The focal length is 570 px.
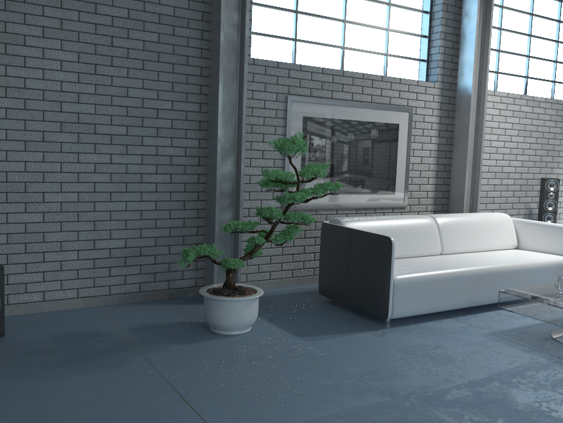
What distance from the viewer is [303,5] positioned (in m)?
5.23

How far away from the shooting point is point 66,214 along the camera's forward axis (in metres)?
4.18

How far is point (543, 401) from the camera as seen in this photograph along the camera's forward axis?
292 cm

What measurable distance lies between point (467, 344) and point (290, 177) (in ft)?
5.32

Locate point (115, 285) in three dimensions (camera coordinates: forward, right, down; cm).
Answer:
(442, -128, 57)

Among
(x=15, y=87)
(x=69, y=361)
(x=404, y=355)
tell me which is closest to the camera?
(x=69, y=361)

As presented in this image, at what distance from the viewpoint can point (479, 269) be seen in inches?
177

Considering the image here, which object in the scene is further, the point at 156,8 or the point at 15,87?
the point at 156,8

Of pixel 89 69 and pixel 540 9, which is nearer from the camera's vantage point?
pixel 89 69

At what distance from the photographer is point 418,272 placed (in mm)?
4209

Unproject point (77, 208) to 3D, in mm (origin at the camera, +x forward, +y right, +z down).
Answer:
(4218, -1502, -19)

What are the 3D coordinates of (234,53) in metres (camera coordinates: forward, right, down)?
(4.49, -0.37, -1.24)

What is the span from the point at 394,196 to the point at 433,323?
5.97ft

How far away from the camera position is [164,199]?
4.55m

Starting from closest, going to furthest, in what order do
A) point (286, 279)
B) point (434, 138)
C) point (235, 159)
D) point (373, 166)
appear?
point (235, 159) → point (286, 279) → point (373, 166) → point (434, 138)

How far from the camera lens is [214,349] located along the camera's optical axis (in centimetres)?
352

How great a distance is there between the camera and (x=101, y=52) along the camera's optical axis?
419cm

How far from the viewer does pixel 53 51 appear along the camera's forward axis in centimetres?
402

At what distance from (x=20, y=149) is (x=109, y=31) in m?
1.06

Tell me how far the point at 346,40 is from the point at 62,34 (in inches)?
105

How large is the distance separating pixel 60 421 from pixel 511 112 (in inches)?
229

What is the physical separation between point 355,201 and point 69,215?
262 cm

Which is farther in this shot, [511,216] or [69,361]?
[511,216]
